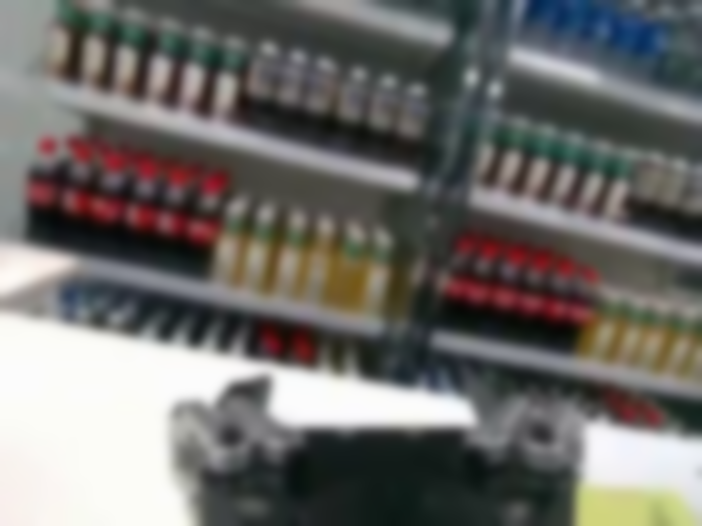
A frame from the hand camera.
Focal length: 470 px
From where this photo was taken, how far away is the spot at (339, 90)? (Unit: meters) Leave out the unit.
1.121
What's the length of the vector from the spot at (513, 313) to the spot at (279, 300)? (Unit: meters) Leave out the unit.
0.603
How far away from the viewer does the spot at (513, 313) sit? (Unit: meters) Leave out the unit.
1.226
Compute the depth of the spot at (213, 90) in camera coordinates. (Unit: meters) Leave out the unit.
1.086
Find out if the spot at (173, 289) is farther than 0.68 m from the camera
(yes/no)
Yes
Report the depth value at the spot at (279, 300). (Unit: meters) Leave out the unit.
1.114
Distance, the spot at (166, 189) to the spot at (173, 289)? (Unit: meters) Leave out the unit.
0.233
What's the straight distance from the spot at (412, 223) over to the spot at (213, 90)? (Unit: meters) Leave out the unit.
0.556
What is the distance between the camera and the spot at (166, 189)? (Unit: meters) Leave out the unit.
1.086
